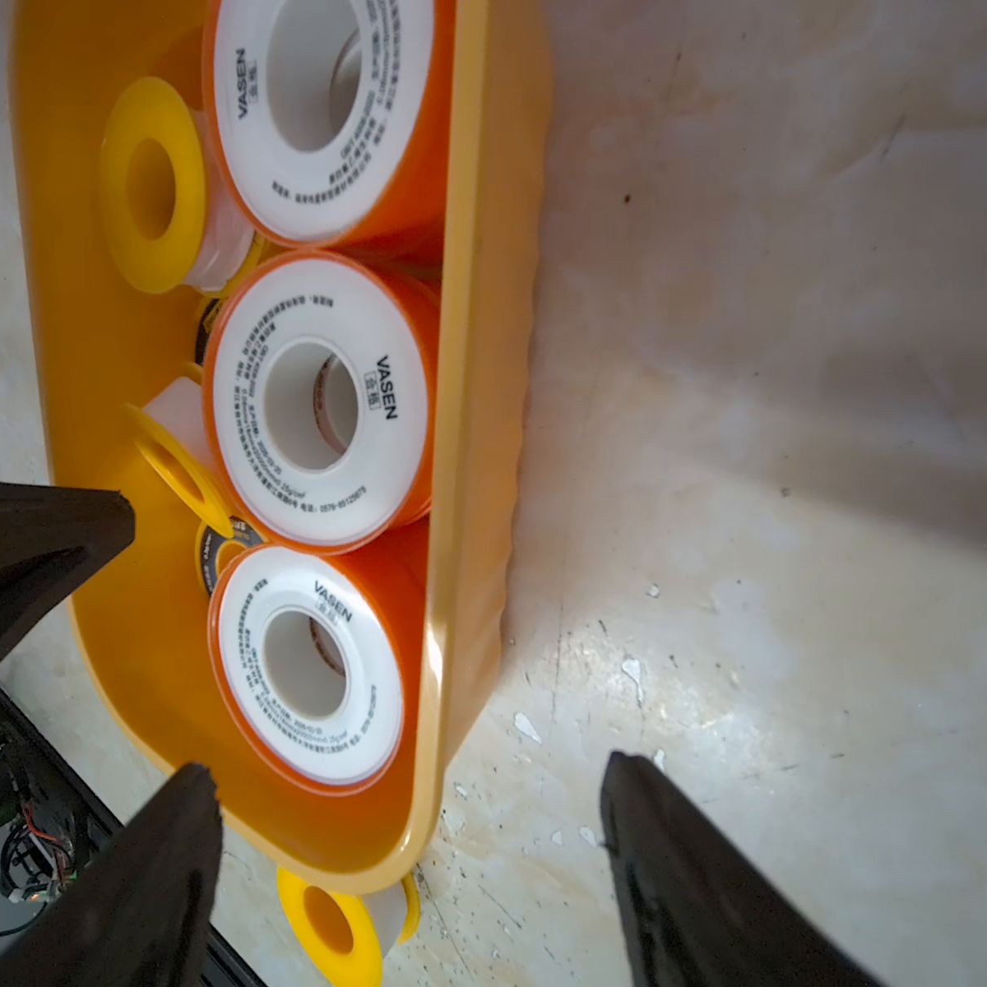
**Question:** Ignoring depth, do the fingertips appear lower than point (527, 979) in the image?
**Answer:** No.

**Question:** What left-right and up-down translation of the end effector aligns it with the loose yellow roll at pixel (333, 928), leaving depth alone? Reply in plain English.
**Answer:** 3.4 centimetres to the left and 17.3 centimetres down, then it's aligned.

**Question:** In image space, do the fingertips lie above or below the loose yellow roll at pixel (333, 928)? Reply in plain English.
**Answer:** In the picture, the fingertips are above the loose yellow roll at pixel (333, 928).

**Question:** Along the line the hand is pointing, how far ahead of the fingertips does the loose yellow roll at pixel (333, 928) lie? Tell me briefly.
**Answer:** 6.5 centimetres forward.

